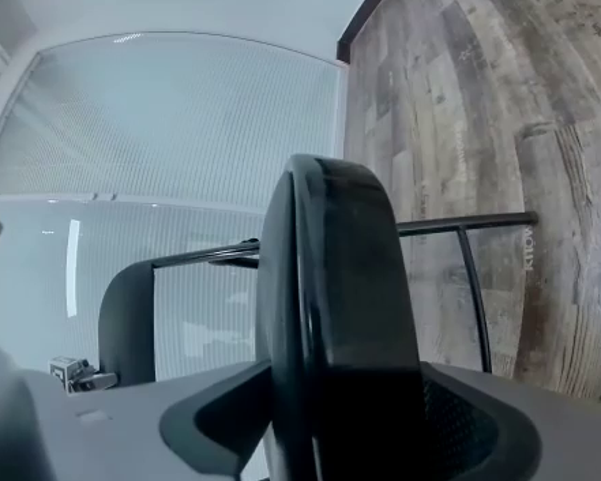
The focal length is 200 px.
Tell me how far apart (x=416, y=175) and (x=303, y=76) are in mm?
1081

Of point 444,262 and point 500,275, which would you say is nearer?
point 500,275

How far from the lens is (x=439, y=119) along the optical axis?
0.485m

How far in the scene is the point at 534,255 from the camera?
0.705 ft

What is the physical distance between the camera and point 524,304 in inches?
8.47

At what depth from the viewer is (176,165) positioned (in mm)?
915

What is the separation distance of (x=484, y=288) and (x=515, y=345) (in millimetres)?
128

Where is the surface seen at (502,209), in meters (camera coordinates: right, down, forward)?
(0.394, -0.077, 0.291)

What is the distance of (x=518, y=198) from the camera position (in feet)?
0.857

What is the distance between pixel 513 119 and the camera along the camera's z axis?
0.901 ft

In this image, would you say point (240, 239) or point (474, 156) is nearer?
point (474, 156)

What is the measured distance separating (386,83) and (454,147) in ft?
1.965

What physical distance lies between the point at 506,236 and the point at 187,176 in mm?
1153

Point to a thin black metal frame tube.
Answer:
[469,225]

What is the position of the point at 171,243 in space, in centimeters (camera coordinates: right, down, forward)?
(-57.6, 0.2, 87.7)

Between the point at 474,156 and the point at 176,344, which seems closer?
the point at 474,156

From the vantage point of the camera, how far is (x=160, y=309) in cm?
82.4

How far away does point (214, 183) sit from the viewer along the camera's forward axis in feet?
3.113
